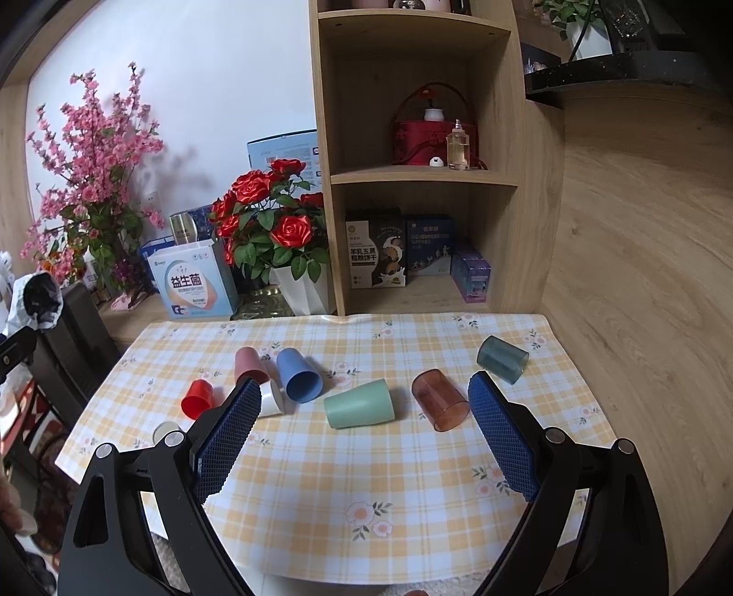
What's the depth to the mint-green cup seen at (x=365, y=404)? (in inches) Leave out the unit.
16.6
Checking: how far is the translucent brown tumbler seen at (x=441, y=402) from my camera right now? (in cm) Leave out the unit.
40.5
